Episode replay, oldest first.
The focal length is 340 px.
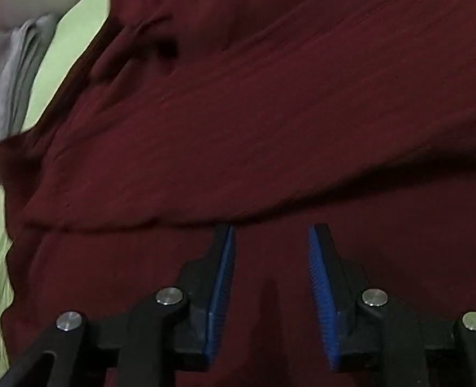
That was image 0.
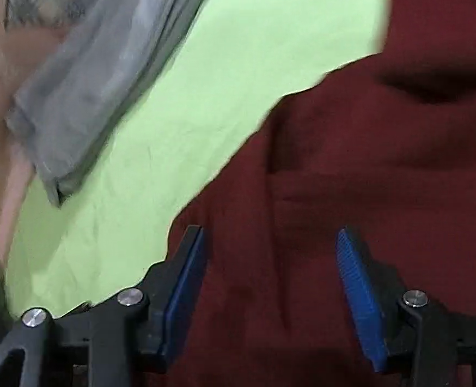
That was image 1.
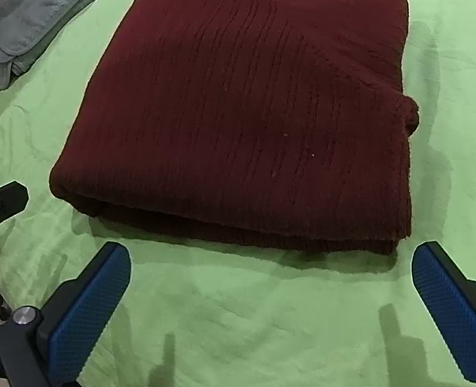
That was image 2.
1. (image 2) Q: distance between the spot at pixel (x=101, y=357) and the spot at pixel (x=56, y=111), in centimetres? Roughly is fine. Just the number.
28
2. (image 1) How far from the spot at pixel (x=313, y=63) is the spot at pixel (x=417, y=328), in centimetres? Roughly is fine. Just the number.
22
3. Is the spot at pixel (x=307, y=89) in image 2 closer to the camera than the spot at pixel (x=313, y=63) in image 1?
yes
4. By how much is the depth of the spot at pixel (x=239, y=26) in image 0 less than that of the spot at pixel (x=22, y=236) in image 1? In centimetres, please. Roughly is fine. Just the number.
25
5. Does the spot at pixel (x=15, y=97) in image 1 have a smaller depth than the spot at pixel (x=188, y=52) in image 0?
no
